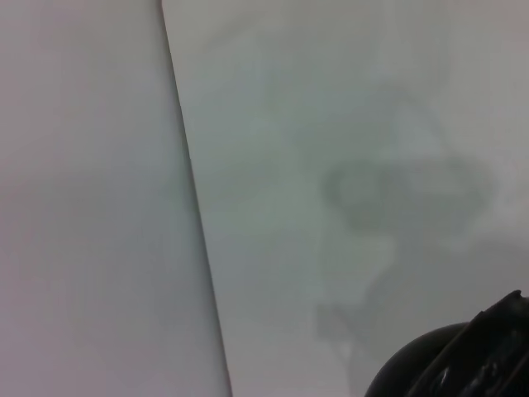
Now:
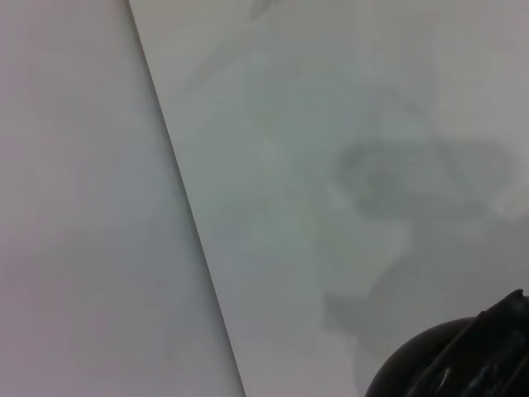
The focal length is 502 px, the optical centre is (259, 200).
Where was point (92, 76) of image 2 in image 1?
[108, 25]
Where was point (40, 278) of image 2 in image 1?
[39, 210]
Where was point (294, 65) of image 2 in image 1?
[310, 35]
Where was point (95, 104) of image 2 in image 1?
[108, 53]
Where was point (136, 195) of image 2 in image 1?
[139, 148]
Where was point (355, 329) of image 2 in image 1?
[341, 299]
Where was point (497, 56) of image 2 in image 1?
[510, 41]
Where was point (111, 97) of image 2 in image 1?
[124, 49]
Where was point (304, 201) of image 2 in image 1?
[305, 170]
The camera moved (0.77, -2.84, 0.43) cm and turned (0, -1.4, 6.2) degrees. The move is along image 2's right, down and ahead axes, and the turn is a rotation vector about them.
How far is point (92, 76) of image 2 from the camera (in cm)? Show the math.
Same point in image 1: (108, 25)
Lens distortion: small
With the camera's turn undone = (108, 25) rotated by (0, 1.4, -6.2) degrees = (103, 43)
Disparity in y = 43 - 76 = -33 px
Pixels from centre = 43 - 200 = -157 px
Depth = (focal length · move down - pixels from centre · move ahead) / disparity = (502 · (-2.84) - (-157) · 0.43) / (-33) = (-1425.68 - (-67.51)) / (-33) = -1358.17 / (-33) = 41.2 cm
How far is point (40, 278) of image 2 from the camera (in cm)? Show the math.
Same point in image 1: (39, 210)
Lens distortion: small
With the camera's turn undone = (39, 210) rotated by (0, 1.4, -6.2) degrees = (56, 233)
Disparity in y = 233 - 278 = -45 px
Pixels from centre = 233 - 200 = 33 px
Depth = (focal length · move down - pixels from centre · move ahead) / disparity = (502 · (-2.84) - 33 · 0.43) / (-45) = (-1425.68 - 14.19) / (-45) = -1439.87 / (-45) = 32.0 cm
